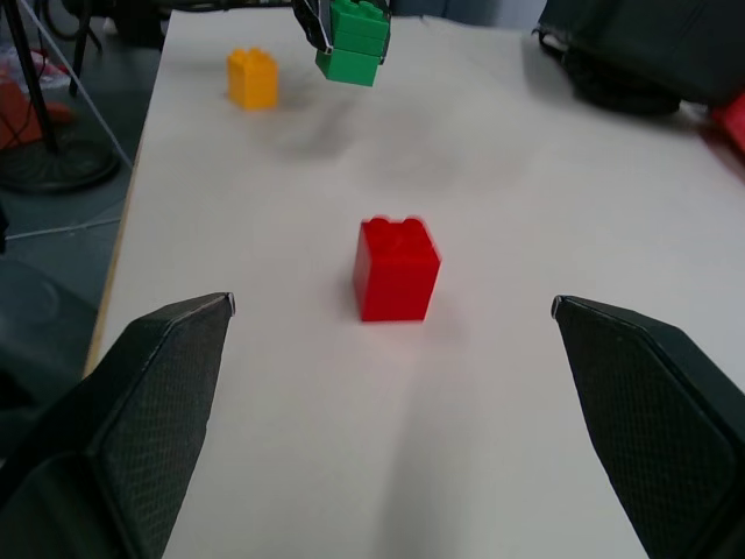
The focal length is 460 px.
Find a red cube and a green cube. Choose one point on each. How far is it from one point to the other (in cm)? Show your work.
Red cube: at (397, 264), depth ~ 19.5 cm
Green cube: at (345, 66), depth ~ 28.9 cm
Gap across the image ~ 13.0 cm
Depth gap = 28.9 - 19.5 = 9.4 cm
Total distance = sqrt(gap across the image**2 + depth gap**2) = sqrt(13.0**2 + 9.4**2) = 16.0 cm
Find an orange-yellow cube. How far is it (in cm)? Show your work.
Location: (252, 70)
Opposite edges: (252, 49), (252, 108)
Span in the image = 108 - 49 = 59 px
True span ~ 4.5 cm
Distance = focal length * true span / span in the image = 460 * 4.5 / 59 = 35.1 cm
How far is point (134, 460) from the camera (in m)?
0.058
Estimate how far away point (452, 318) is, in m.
0.226
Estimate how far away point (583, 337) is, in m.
0.089
